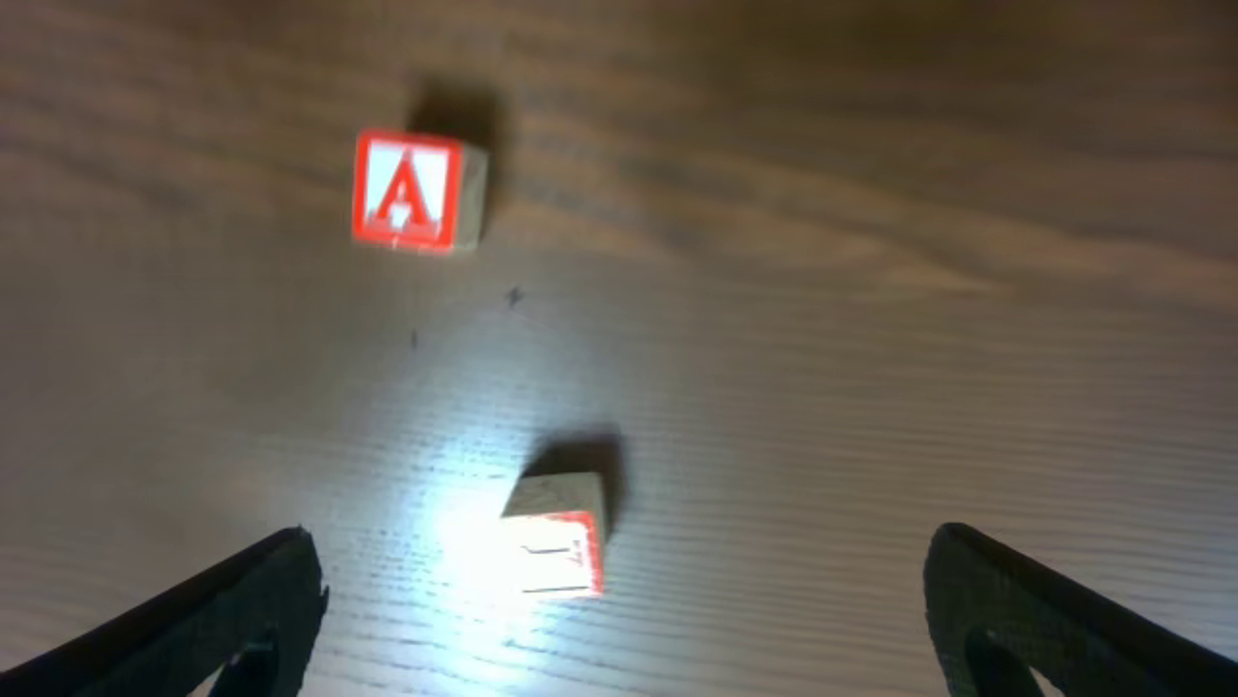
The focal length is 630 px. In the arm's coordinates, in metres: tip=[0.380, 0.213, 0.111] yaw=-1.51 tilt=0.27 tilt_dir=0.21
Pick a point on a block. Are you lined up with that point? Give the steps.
Block: pixel (418, 177)
Going straight down, the gripper lands at: (628, 390)
Offset right in the picture: about -0.057 m
Offset up in the picture: about 0.067 m
Picture right, in the arm's axes = (cos(yaw), sin(yaw)) = (cos(-1.51), sin(-1.51)) = (0.061, -0.998)
Picture up, in the arm's axes = (-sin(yaw), cos(yaw)) = (0.998, 0.061)
Move = offset right * picture right + offset up * picture up = -0.057 * (0.061, -0.998) + 0.067 * (0.998, 0.061) = (0.063, 0.061) m
New position = tip + move = (0.380, 0.213) + (0.063, 0.061) = (0.443, 0.274) m
Length of the move = sqrt(0.063^2 + 0.061^2) = 0.088 m
Lined up (within 0.02 m)? 0.088 >= 0.02, so no
